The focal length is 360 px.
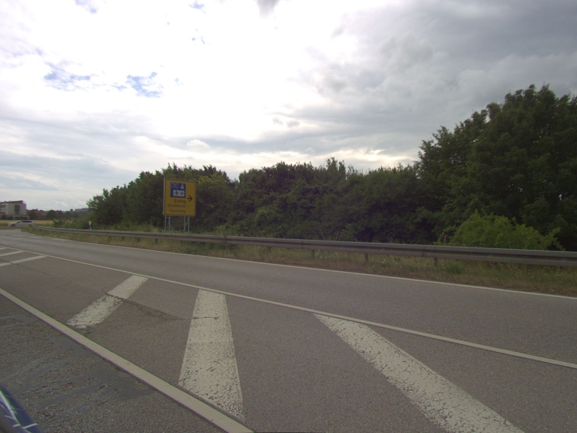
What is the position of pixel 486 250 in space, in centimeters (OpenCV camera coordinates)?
(449, 75, 818)

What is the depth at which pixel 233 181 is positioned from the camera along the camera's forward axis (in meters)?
38.6

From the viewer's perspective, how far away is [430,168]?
23.4 m

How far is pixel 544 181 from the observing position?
15.2m

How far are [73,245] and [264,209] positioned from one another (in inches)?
485

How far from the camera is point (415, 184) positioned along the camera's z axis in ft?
75.9

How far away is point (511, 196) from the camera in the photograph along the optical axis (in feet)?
55.4

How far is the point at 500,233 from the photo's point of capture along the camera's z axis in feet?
31.8

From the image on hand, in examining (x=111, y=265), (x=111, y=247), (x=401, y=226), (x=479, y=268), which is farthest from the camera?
(x=401, y=226)

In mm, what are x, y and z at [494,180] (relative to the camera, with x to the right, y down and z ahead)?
(9448, -1624, 16558)

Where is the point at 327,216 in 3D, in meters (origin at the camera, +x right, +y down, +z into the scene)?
(2.43, 0.00, 22.18)

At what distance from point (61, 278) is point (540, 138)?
1985cm

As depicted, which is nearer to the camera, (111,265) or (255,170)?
(111,265)

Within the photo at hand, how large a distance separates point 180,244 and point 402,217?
13070 millimetres

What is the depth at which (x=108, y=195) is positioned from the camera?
41672 millimetres

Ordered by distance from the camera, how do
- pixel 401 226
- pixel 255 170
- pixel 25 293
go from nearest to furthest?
1. pixel 25 293
2. pixel 401 226
3. pixel 255 170

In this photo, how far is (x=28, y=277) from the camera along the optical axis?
9.27 meters

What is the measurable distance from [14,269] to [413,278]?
11.6m

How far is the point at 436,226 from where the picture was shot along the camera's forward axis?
20.1 meters

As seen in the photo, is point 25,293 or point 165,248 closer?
point 25,293

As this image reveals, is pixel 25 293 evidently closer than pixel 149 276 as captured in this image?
Yes

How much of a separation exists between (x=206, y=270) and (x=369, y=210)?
14584 millimetres

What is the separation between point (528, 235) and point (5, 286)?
12.6 meters
